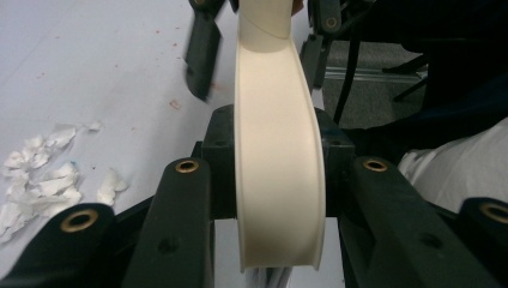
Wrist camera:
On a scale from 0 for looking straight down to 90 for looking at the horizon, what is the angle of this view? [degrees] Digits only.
35
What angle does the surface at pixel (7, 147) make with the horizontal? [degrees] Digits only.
0
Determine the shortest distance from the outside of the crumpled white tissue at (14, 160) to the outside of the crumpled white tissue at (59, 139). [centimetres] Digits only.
2
